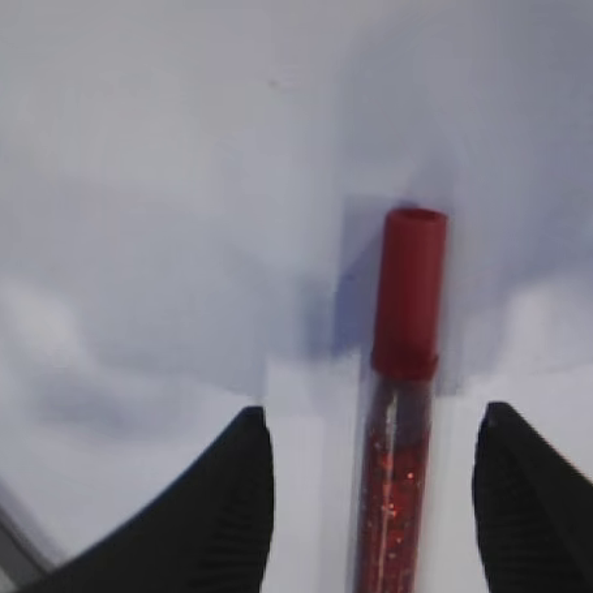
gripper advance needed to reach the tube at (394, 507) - 8 mm
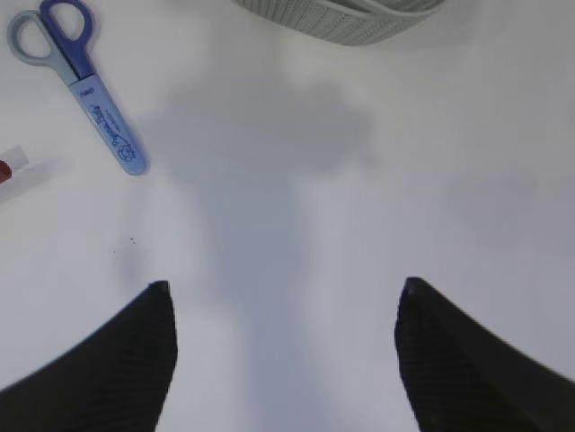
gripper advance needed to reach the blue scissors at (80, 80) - 194 mm
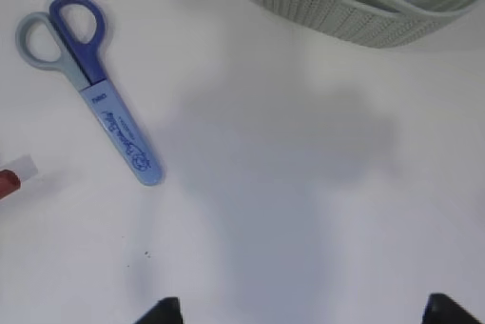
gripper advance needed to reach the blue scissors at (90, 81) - 196 mm
